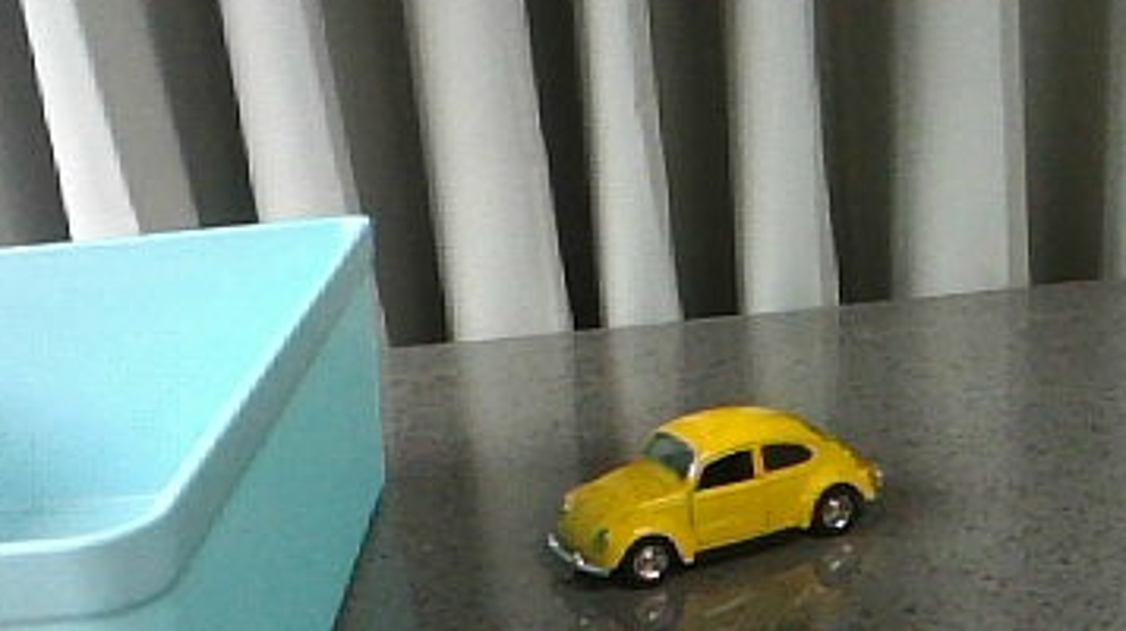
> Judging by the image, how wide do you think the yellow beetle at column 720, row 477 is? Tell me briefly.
Approximately 4.5 cm.
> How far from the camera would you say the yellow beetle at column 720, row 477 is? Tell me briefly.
About 49.0 cm from the camera.
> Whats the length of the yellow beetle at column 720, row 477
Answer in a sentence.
My estimate is 10.3 cm.
